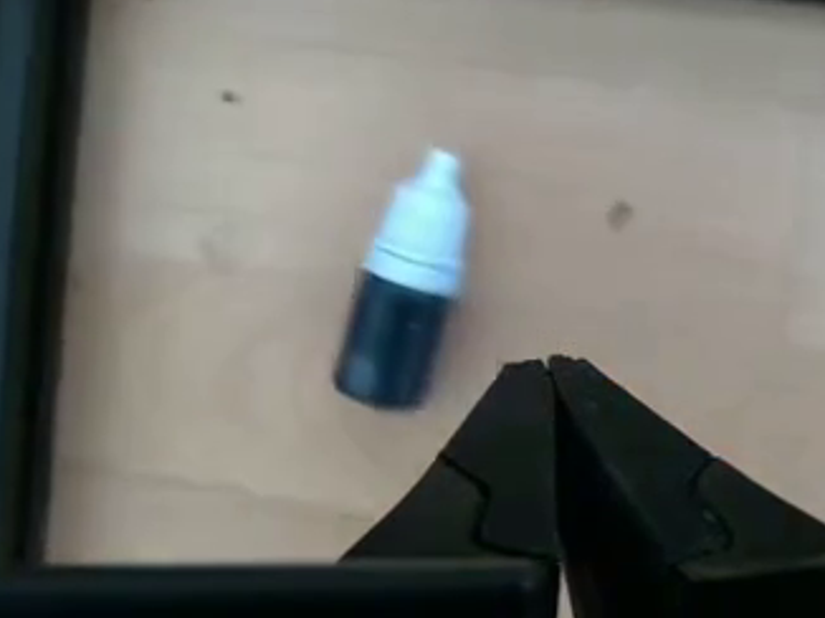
length estimate for the white cap near (418, 249)	0.9 inches.
the white cap near (418, 249) breadth	0.6 inches.
the white cap near (418, 249) depth from viewpoint	5.8 inches.
